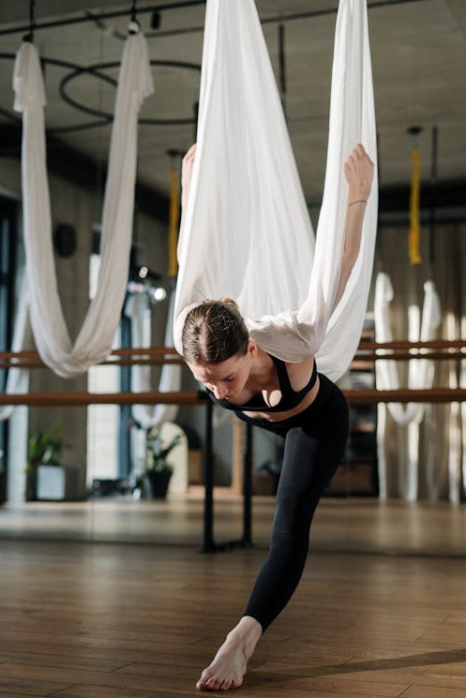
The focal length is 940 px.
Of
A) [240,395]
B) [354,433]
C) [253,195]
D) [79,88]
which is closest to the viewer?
[240,395]

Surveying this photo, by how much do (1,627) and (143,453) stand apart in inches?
94.4

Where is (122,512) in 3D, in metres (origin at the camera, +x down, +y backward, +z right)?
(0.85, -4.92, -0.58)

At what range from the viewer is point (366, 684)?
186 cm

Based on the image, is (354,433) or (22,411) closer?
(354,433)

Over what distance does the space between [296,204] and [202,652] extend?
47.9 inches

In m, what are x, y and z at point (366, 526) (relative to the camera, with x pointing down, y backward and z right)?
(0.82, -4.39, 0.62)

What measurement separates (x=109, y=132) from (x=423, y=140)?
5.71 feet

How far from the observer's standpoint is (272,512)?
14.9 feet

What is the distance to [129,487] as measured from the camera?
16.0 feet

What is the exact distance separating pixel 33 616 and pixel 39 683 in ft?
2.44

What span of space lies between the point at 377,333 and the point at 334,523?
92 cm

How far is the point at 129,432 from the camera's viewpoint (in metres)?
4.89

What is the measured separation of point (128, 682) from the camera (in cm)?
186

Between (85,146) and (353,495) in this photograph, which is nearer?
(353,495)

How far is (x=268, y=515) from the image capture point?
178 inches

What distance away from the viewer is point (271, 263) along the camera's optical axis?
2533 millimetres

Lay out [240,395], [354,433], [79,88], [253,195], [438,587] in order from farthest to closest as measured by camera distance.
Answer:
[79,88], [354,433], [438,587], [253,195], [240,395]

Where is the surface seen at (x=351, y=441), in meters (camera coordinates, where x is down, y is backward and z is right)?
(0.43, -4.41, 0.55)

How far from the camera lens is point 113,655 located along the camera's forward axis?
2.10 meters

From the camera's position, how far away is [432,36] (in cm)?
451

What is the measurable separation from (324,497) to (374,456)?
318 millimetres

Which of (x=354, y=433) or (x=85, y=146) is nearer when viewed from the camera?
(x=354, y=433)
